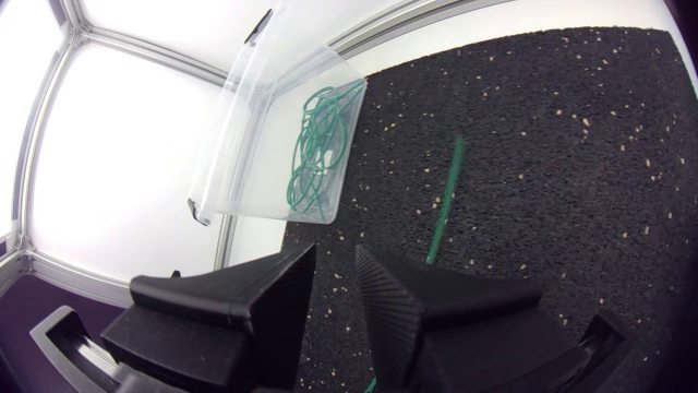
Question: What's the depth of the spot at x=226, y=283 in this frame? Report lengths in inches. Leave out the unit.
Answer: 2.0

Question: How far does the spot at x=449, y=72 lie from the point of view of this shot? Report lengths in inches. Leave out the unit.
Answer: 9.7

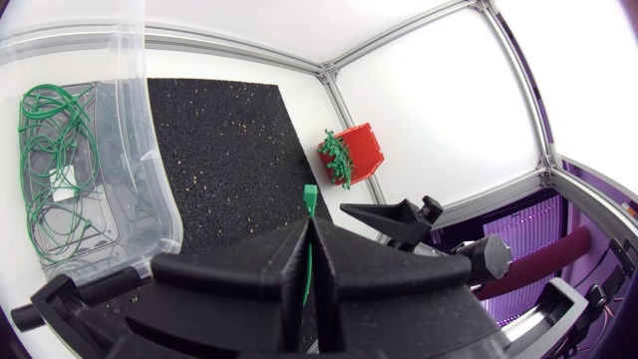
Question: What's the depth of the red box located at x=360, y=150 in this frame? Report lengths in inches. Leave out the unit.
Answer: 30.7

Question: How far does the spot at x=258, y=164 lie from the point of view of this shot? Report lengths in inches. Leave out the unit.
Answer: 17.6

